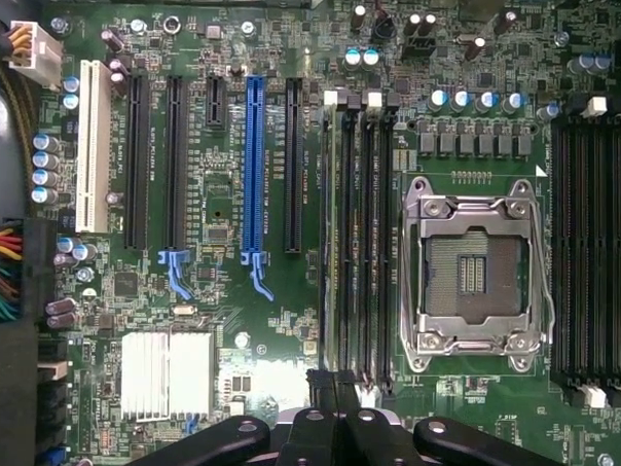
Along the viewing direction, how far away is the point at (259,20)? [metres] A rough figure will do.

0.22 m.

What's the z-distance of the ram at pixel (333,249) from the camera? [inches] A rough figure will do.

9 in.

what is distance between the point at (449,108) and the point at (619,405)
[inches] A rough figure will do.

7 in.

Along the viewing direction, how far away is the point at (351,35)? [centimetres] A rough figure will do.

22 cm.

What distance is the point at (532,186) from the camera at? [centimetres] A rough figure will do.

22 cm.

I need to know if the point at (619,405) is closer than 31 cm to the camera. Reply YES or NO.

YES.

